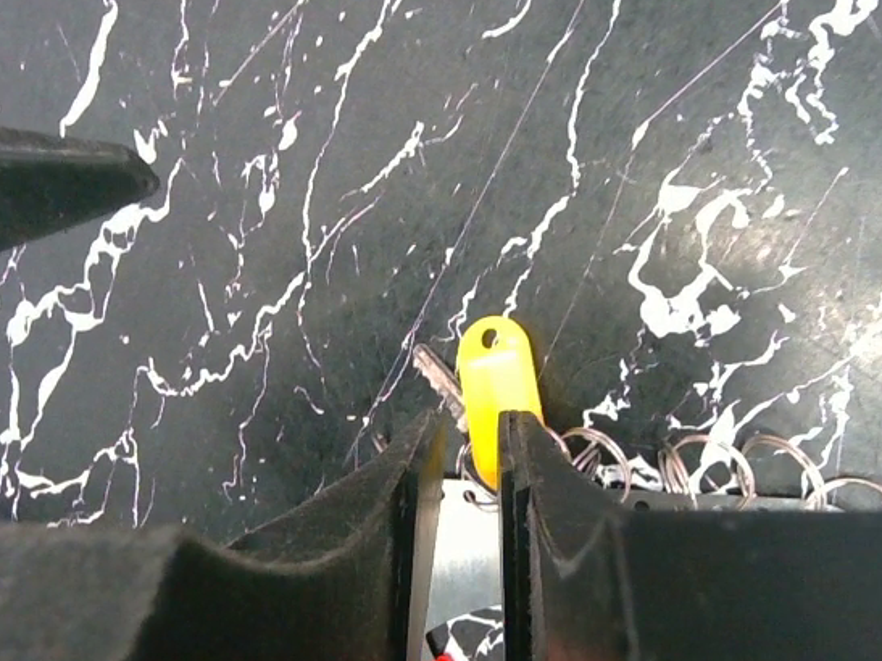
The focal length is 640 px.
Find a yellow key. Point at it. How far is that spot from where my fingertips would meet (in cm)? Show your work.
Where the fingertips would meet: pixel (469, 421), depth ≈ 14.9 cm
Yellow key: pixel (494, 358), depth ≈ 17.6 cm
Forward = object depth − fingertip depth = 17.6 − 14.9 = 2.7 cm
Right of the fingertips ≈ 0.5 cm
Down from the fingertips ≈ -1.4 cm
Distance = √(forward² + right² + down²) = √(2.7² + 0.5² + (-1.4)²) = 3.1 cm
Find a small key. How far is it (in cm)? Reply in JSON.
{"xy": [429, 366], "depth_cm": 19.2}
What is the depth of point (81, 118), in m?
0.23
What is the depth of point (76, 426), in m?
0.25
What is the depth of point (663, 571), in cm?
3.5
